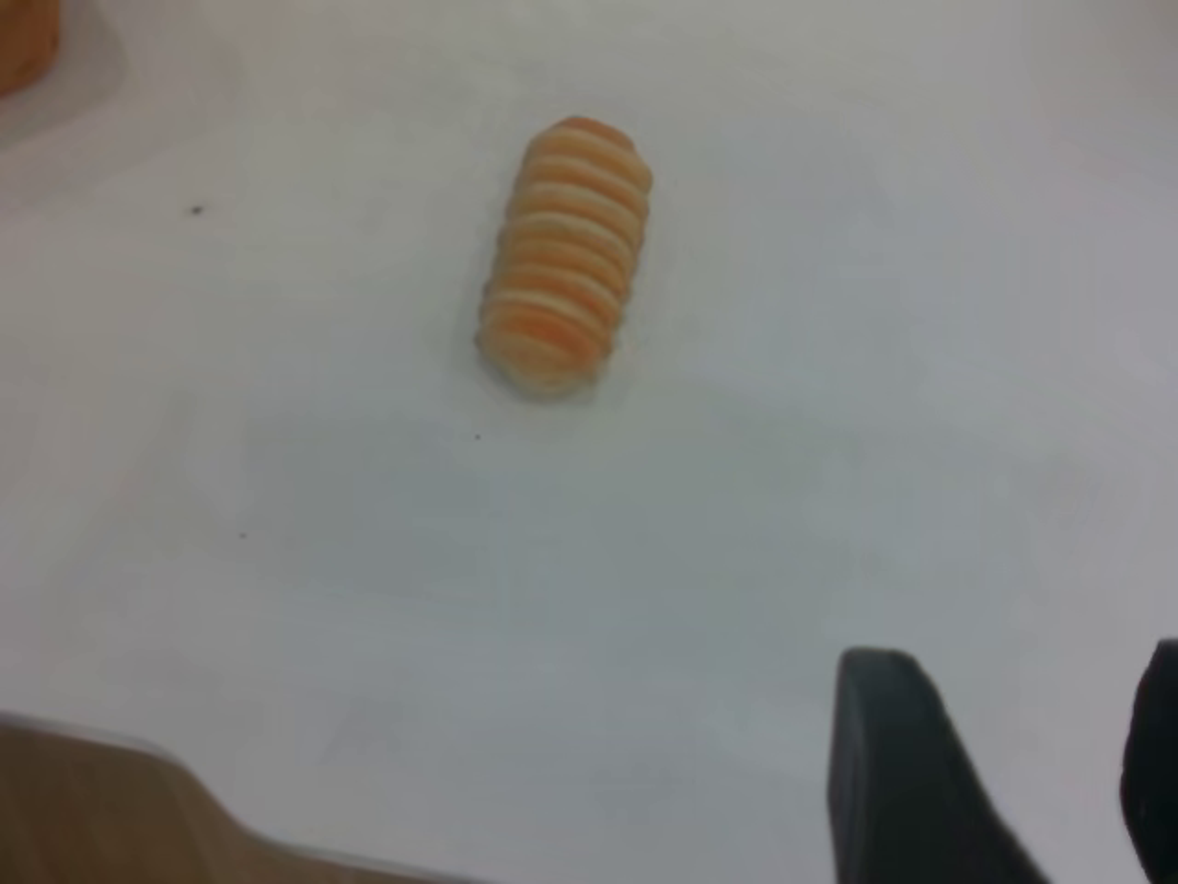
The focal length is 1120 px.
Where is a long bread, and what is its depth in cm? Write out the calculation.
Position in the image: (562, 255)
Opposite edges: (497, 240), (633, 274)
Size in the image = √((633 - 497)² + (274 - 240)²) = 140 px
Physical size ≈ 6.2 cm
Distance from the camera = focal length · physical size / size in the image = 1120 · 6.2 / 140 = 49.6 cm
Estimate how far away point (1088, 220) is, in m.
0.583
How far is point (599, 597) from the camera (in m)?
0.452
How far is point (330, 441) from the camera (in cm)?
47.4
